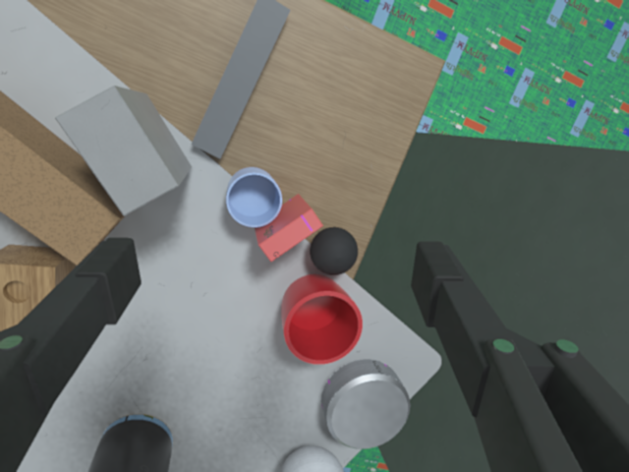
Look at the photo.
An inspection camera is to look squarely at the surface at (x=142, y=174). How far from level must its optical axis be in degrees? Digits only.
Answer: 90
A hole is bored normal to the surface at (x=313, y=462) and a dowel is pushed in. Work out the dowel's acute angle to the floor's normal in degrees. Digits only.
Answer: 77
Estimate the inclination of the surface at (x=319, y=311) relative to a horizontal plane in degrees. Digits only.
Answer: 0
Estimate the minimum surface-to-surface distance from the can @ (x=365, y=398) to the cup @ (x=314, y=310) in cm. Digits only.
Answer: 4.2
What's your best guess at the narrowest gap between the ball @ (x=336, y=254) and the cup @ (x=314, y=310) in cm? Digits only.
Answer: 0.6
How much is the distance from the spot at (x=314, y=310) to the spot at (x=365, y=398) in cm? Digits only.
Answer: 9.7
